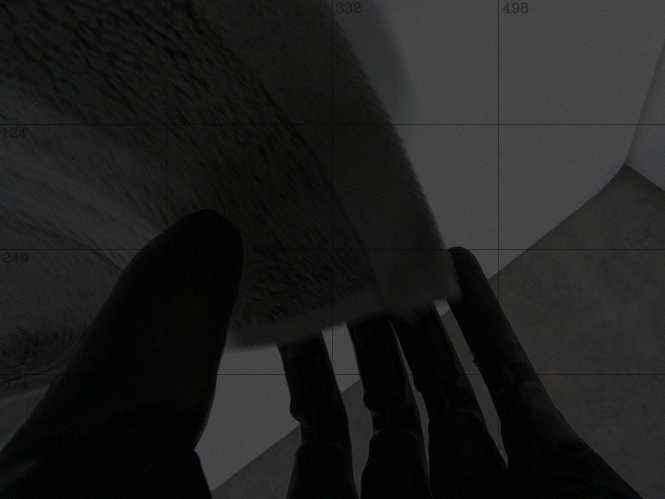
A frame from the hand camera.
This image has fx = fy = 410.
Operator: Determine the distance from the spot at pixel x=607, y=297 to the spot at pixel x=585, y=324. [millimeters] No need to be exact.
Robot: 43 mm.
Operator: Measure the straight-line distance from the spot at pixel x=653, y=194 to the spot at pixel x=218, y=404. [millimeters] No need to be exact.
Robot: 584 mm.
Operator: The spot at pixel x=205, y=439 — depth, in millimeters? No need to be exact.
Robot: 492 mm.
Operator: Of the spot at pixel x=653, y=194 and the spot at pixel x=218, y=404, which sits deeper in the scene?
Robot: The spot at pixel x=653, y=194.
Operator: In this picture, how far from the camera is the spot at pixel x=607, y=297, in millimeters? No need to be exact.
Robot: 500 mm.
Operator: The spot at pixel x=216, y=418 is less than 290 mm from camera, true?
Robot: No.
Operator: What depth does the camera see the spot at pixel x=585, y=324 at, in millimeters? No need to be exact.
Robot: 502 mm.
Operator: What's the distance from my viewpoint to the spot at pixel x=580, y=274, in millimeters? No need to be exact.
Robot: 522 mm.
